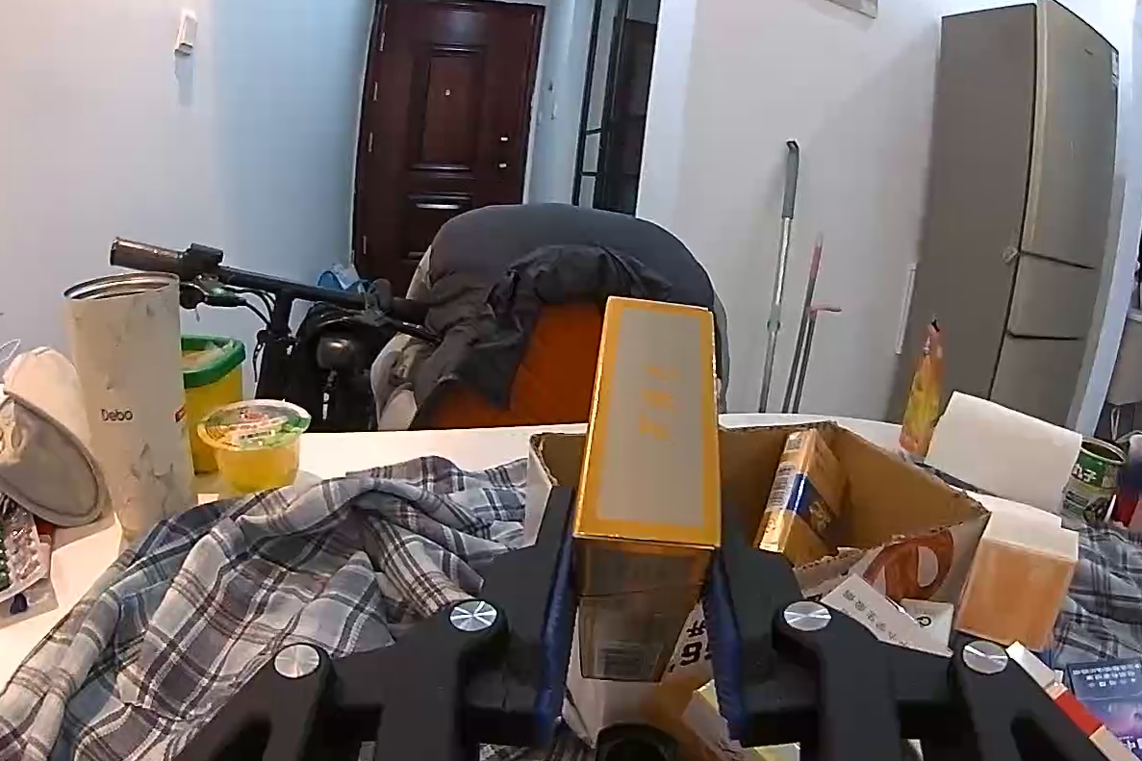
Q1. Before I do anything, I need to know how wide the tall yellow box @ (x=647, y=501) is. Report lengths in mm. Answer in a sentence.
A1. A grasp on the tall yellow box @ (x=647, y=501) requires a jaw opening of about 23 mm.

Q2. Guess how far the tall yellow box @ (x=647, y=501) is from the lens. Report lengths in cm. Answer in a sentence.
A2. From the lens, the tall yellow box @ (x=647, y=501) is about 9.2 cm away.

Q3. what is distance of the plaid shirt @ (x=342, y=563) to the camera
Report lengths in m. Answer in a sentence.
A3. Measured from the camera, the plaid shirt @ (x=342, y=563) is 0.304 m away.

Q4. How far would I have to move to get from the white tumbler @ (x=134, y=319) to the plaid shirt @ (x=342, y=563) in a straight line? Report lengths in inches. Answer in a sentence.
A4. Taking depth into account, the white tumbler @ (x=134, y=319) and the plaid shirt @ (x=342, y=563) are 7.5 in apart.

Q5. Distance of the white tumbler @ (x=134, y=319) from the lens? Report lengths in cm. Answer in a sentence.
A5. The depth of the white tumbler @ (x=134, y=319) is 24.6 cm.

